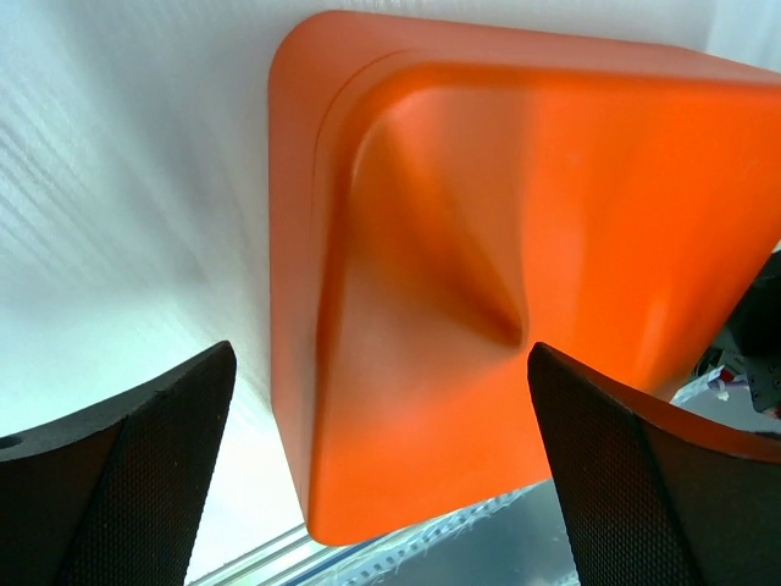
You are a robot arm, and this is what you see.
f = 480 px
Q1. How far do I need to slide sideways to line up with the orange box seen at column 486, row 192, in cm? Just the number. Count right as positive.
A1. +2.5

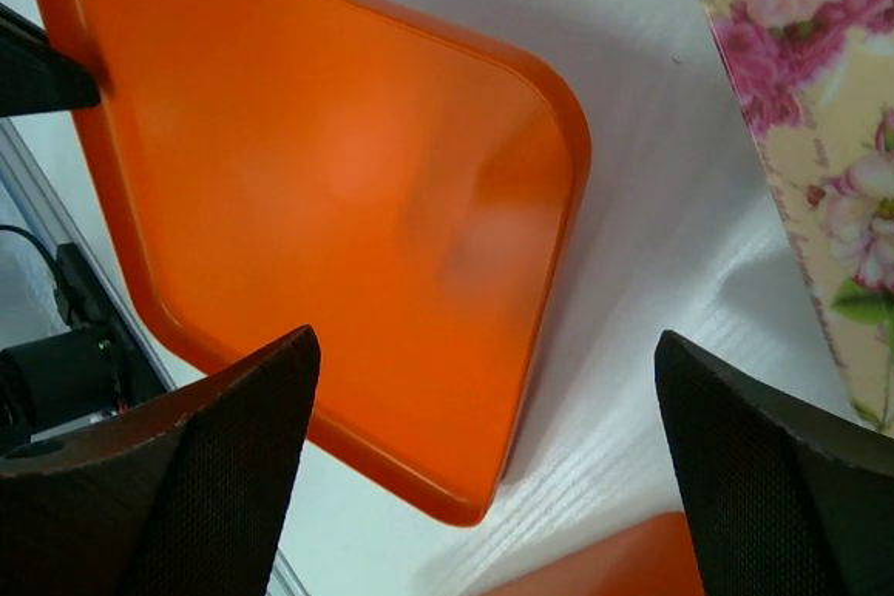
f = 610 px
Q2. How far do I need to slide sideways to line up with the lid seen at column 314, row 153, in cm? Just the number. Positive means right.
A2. -5.3

